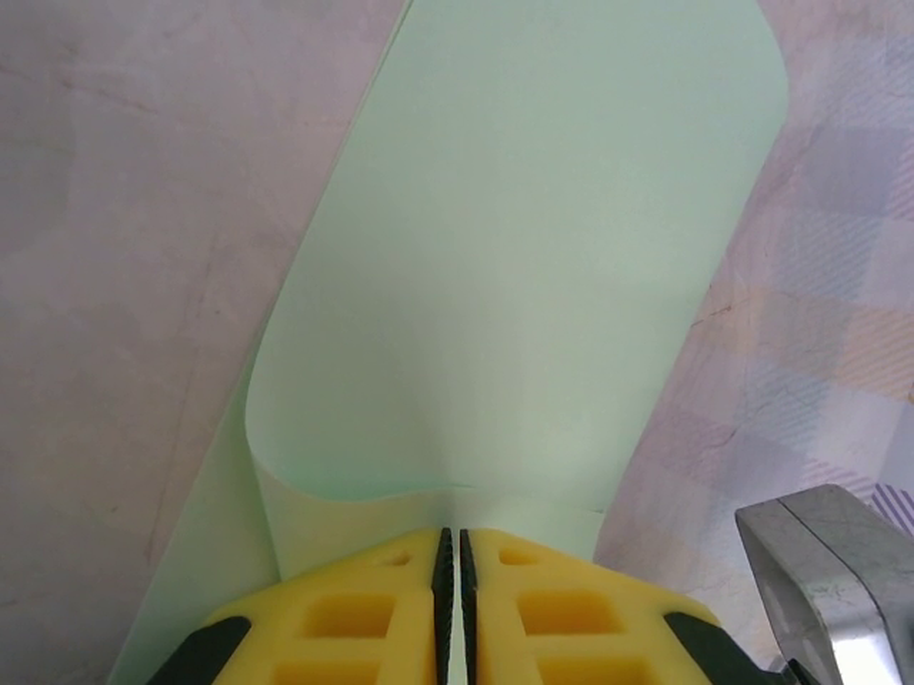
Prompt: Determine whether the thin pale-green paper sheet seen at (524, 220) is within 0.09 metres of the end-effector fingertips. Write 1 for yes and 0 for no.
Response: 1

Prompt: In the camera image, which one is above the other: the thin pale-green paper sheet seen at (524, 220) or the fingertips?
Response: the thin pale-green paper sheet seen at (524, 220)

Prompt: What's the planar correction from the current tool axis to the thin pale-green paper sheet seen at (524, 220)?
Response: right by 0.011 metres / up by 0.052 metres

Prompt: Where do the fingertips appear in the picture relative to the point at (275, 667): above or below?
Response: above

